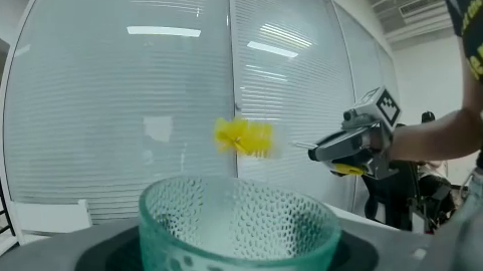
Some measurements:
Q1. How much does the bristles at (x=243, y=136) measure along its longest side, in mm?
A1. Somewhere around 90 millimeters.

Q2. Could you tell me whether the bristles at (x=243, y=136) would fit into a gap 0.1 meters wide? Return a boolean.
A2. true

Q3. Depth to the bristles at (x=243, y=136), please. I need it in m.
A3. 0.228 meters, roughly.

